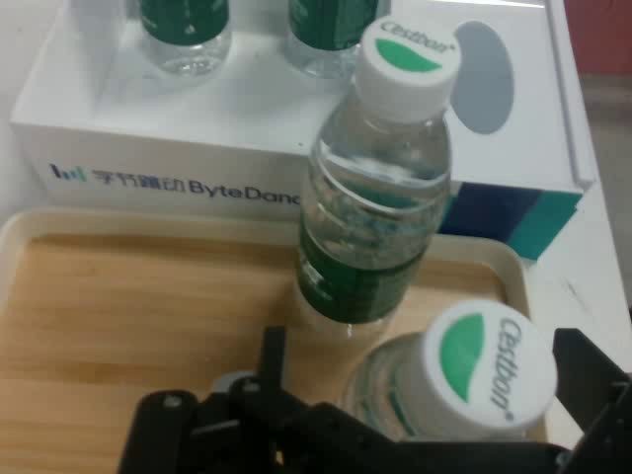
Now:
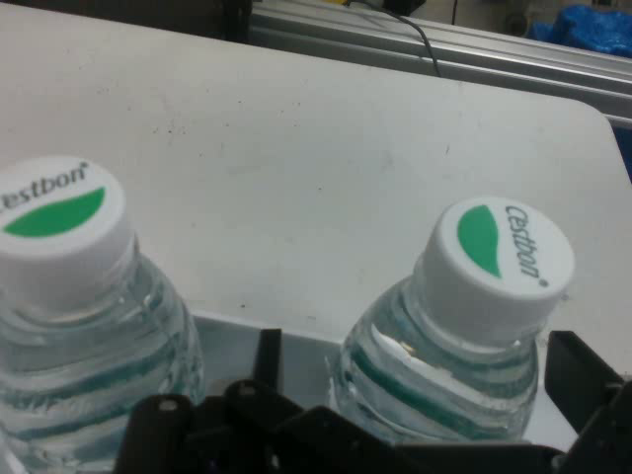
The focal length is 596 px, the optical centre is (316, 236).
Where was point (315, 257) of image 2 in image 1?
out of view
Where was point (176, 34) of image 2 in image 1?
out of view
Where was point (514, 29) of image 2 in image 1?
out of view
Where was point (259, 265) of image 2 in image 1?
out of view
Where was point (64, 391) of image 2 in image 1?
out of view
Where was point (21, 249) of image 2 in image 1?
out of view
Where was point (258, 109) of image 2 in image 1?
out of view
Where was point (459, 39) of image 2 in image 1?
out of view
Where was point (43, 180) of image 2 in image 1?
out of view
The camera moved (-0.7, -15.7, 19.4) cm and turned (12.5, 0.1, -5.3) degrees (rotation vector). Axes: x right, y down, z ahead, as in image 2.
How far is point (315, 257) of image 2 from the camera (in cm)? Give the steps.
In image 1: out of view, so can't triangulate
Estimated depth ≈ 36.3 cm
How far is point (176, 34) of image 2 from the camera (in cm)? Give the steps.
In image 1: out of view, so can't triangulate
Estimated depth ≈ 51.7 cm
